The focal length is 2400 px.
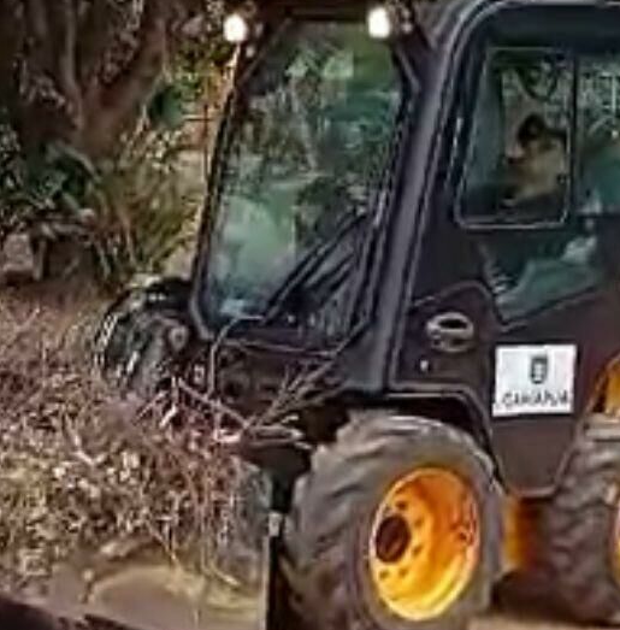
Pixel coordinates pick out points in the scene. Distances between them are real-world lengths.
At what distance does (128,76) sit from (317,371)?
32.1 feet

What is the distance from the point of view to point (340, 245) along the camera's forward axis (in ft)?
26.0

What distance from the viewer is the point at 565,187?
8105 mm

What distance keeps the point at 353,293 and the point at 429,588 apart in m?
0.98

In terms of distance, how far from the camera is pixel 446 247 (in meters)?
7.76

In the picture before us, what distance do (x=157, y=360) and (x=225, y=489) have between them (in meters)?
1.24

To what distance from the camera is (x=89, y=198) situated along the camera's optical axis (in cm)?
1640

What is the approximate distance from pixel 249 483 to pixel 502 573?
1.29 m

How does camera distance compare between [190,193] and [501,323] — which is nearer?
[501,323]

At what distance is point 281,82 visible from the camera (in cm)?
841

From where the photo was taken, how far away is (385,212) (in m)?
7.73

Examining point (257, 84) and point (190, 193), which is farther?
point (190, 193)

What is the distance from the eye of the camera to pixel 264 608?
7.23 meters

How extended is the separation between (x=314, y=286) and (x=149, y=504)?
127 centimetres

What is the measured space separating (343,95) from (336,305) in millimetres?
771

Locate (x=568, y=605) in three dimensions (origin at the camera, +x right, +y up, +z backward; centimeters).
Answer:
(89, -99, -824)

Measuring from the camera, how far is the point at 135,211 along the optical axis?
1674 centimetres

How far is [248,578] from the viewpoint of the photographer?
7.17m

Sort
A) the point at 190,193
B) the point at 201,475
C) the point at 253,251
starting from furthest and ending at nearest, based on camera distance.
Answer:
the point at 190,193, the point at 253,251, the point at 201,475

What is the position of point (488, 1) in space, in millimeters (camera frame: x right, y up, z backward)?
(581, 1020, -7845)

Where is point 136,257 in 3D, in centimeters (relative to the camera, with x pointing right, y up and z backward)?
(-117, 39, -1623)

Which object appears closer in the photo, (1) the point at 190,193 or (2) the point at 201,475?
(2) the point at 201,475

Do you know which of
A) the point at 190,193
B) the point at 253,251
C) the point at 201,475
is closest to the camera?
the point at 201,475
